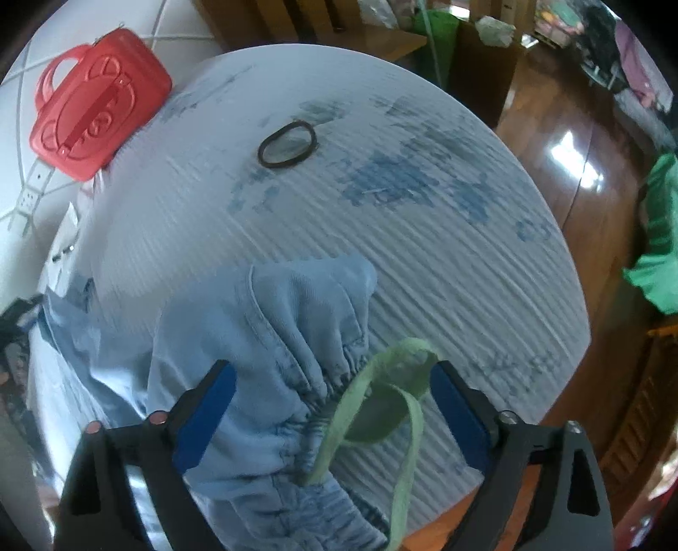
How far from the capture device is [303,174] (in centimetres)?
21.8

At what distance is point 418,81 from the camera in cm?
21.8

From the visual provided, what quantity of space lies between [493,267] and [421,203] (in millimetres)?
74

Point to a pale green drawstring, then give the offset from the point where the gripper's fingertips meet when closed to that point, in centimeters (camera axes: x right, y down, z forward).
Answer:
(373, 407), offset (2.6, 4.5, 3.6)

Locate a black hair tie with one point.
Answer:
(288, 144)

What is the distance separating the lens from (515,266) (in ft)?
0.530

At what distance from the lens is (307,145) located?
0.736ft

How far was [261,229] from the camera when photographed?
21.5 centimetres

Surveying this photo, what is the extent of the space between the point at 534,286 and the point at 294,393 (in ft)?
0.608

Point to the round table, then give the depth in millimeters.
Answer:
(423,262), 179 millimeters

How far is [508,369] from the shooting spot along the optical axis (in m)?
0.149

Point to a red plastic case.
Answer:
(97, 127)

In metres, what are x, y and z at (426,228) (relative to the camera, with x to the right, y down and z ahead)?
(0.069, -0.045, 0.183)

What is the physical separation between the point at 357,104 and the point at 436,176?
0.124 m

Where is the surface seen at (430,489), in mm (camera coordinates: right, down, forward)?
(72, 149, 141)

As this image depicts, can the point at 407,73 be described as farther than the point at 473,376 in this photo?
Yes

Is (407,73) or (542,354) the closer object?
(542,354)

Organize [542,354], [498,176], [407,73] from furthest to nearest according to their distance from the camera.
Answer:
[407,73], [498,176], [542,354]

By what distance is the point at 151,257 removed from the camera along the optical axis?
0.802 feet

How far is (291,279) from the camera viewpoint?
0.146 meters

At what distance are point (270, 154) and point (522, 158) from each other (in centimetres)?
125.9
